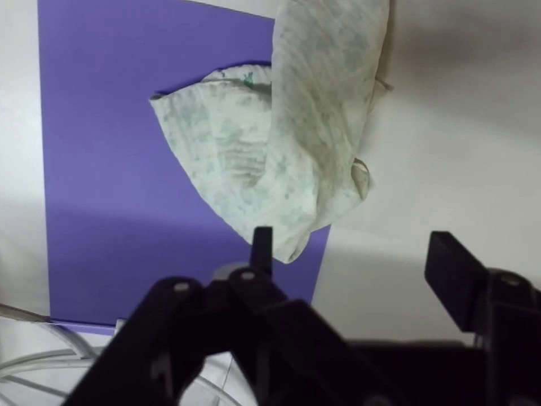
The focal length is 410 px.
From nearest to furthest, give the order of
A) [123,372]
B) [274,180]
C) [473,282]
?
[123,372] → [473,282] → [274,180]

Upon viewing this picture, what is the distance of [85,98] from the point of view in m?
0.34

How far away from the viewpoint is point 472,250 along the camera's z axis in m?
0.41

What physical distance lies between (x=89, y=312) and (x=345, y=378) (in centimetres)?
41.2

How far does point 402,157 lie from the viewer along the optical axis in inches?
14.71

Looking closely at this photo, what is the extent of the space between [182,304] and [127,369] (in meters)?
0.02

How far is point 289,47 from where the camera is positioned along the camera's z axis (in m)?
0.30

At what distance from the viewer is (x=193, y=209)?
38.7 cm

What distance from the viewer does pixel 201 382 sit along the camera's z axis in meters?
0.45

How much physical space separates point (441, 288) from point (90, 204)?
32.4 cm

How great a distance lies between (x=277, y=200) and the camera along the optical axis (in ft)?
1.09

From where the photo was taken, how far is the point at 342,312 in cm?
43.9

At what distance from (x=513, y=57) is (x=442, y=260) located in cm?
27.3

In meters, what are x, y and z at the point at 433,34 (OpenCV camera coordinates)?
(0.131, -0.137, 0.333)

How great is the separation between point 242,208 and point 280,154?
63 millimetres

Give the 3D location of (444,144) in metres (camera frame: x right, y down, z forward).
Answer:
(0.157, -0.053, 0.370)

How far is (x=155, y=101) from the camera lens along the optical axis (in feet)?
1.12

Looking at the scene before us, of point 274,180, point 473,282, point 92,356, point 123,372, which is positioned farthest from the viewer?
point 92,356

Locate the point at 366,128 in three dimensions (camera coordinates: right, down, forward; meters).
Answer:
(0.085, -0.065, 0.362)

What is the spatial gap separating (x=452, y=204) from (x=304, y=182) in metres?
0.17

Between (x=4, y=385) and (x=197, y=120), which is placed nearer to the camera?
(x=197, y=120)

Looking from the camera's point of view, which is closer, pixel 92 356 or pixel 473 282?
pixel 473 282
